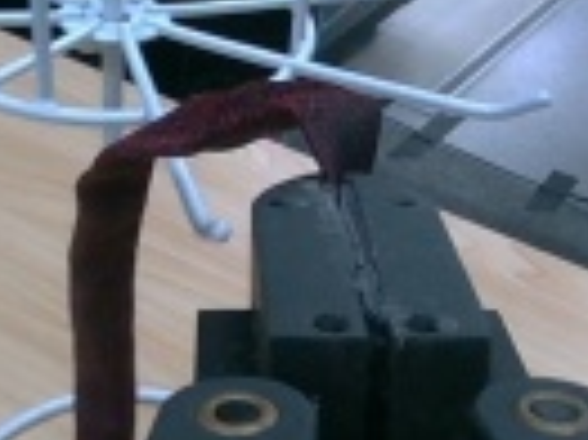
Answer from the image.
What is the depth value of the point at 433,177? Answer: approximately 1.78 m
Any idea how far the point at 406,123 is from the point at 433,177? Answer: approximately 0.18 m
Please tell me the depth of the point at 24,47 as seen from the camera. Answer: approximately 0.64 m
